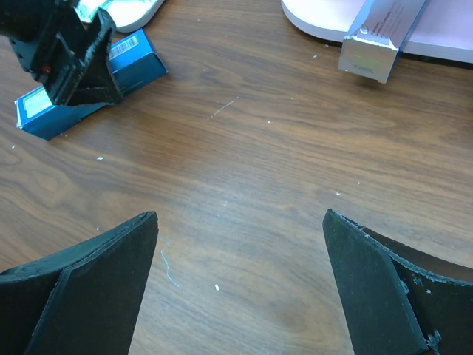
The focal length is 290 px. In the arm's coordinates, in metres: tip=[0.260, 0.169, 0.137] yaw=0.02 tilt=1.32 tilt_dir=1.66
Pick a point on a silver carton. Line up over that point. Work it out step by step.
Silver carton: pixel (380, 29)
Going straight down, the gripper lands at: (275, 258)
Offset right in the picture ≈ 0.106 m
Offset up in the picture ≈ 0.169 m
Picture right, in the arm's axes = (cos(yaw), sin(yaw)) = (cos(0.02), sin(0.02)) = (1.000, 0.020)
Picture up, in the arm's axes = (-sin(yaw), cos(yaw)) = (-0.020, 1.000)
Move = offset right * picture right + offset up * picture up = 0.106 * (1.000, 0.020) + 0.169 * (-0.020, 1.000) = (0.103, 0.171) m
Goal = tip + move = (0.260, 0.169) + (0.103, 0.171) = (0.363, 0.340) m
Distance to move = sqrt(0.103^2 + 0.171^2) = 0.200 m
Lined up before the move (within 0.02 m)? 0.200 >= 0.02, so no
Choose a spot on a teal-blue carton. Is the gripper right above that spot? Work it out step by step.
Teal-blue carton: pixel (137, 64)
Going straight down, the gripper lands at: (275, 258)
Offset right in the picture ≈ -0.150 m
Offset up in the picture ≈ 0.225 m
Picture right, in the arm's axes = (cos(yaw), sin(yaw)) = (cos(0.02), sin(0.02)) = (1.000, 0.020)
Picture up, in the arm's axes = (-sin(yaw), cos(yaw)) = (-0.020, 1.000)
Move = offset right * picture right + offset up * picture up = -0.150 * (1.000, 0.020) + 0.225 * (-0.020, 1.000) = (-0.154, 0.222) m
Goal = tip + move = (0.260, 0.169) + (-0.154, 0.222) = (0.106, 0.391) m
Distance to move = sqrt((-0.154)^2 + 0.222^2) = 0.270 m
Lined up (within 0.02 m)? 0.270 >= 0.02, so no
